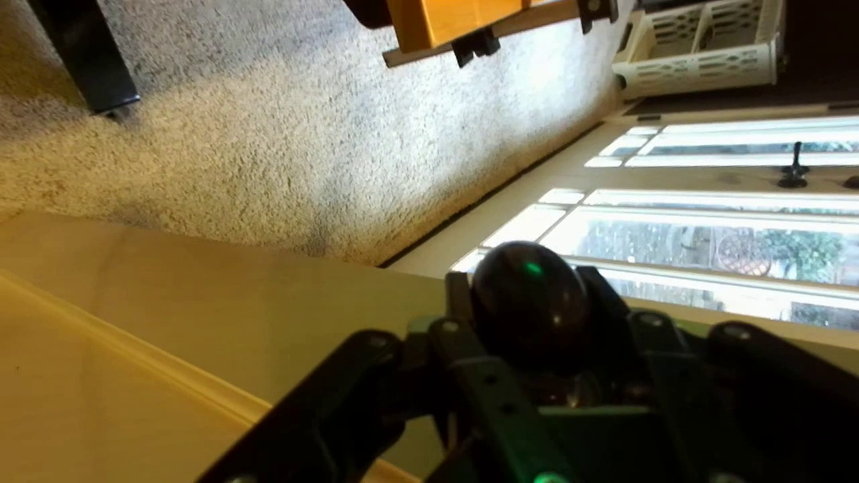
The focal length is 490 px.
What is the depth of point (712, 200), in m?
1.407
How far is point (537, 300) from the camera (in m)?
0.138
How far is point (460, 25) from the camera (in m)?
0.358
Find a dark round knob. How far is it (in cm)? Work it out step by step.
Location: (529, 296)
Opposite edges: (526, 368), (534, 243)
Apparent span = √((534 − 526)² + (368 − 243)²) = 125 px
Real span ≈ 3.8 cm
Depth = focal length × real span / apparent span = 490 × 3.8 / 125 = 14.9 cm
